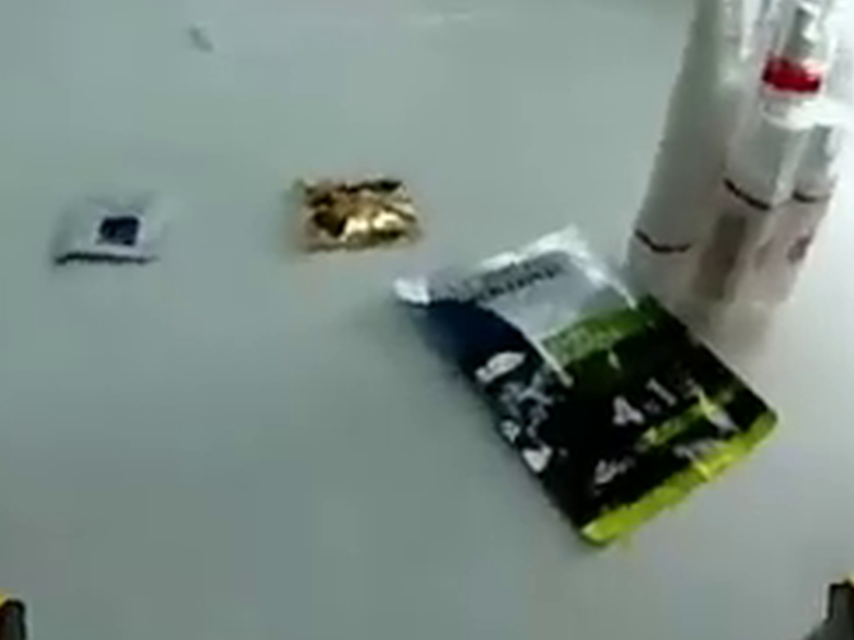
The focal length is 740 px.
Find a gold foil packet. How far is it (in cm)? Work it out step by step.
Pixel: (358, 215)
Edges: (302, 215), (418, 215)
Size in the image = 418 - 302 = 116 px
True size ≈ 6.4 cm
Depth = focal length × true size / size in the image = 740 × 6.4 / 116 = 40.8 cm
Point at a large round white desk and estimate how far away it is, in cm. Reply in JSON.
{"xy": [155, 470], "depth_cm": 26.6}
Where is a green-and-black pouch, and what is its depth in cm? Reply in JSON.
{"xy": [589, 393], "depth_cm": 31.7}
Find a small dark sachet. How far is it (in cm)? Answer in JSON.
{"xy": [110, 236], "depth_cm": 37.2}
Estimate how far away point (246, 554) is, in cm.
24.3
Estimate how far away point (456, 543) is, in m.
0.256
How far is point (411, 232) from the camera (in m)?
0.402
